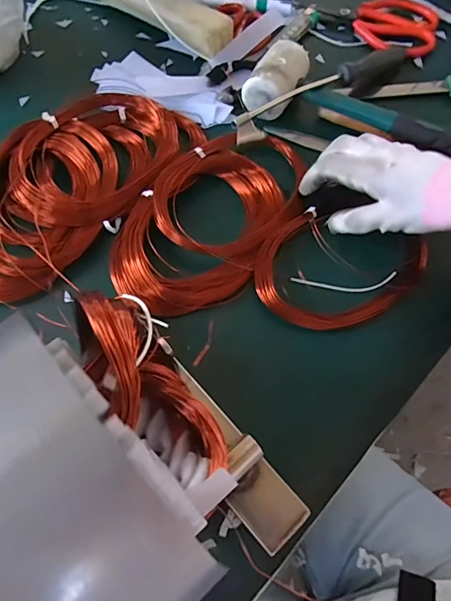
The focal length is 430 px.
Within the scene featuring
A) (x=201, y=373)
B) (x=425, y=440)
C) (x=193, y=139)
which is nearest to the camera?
(x=201, y=373)

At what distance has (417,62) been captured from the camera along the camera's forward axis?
0.485 meters

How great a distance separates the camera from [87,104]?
16.06 inches

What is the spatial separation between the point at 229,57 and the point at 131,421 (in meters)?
0.422

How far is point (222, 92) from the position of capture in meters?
0.447

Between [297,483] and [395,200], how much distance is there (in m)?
0.229

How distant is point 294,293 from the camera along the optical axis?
0.363 meters

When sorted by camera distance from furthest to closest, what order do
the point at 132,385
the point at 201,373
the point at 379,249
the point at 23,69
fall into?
the point at 23,69
the point at 379,249
the point at 201,373
the point at 132,385

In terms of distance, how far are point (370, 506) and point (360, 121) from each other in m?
0.400

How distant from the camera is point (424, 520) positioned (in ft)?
1.487

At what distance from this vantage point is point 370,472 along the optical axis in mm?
477

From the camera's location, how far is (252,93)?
0.420 meters

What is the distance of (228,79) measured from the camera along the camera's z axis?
1.478 ft

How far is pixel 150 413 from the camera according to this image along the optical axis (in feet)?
0.871

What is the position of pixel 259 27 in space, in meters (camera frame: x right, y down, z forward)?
(0.039, -0.309, 0.482)

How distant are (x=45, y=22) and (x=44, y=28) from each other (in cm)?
1.2

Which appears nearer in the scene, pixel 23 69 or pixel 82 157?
pixel 82 157

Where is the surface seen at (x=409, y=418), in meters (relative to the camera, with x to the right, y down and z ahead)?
(0.441, 0.284, 1.023)

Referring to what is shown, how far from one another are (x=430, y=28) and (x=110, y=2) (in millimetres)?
368

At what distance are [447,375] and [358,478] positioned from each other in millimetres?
859

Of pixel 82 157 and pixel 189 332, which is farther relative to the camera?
pixel 82 157

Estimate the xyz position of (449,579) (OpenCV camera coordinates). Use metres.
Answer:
(0.215, 0.268, 0.409)

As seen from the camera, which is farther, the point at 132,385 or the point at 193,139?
the point at 193,139
